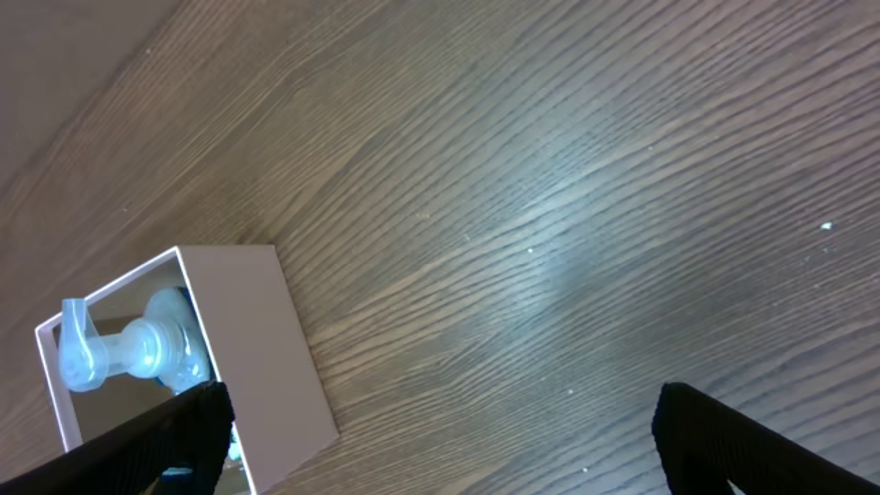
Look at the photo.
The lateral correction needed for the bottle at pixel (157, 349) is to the left.
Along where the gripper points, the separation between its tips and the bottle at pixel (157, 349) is 17.3 centimeters.
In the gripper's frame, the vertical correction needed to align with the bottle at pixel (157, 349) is 12.0 centimeters down.
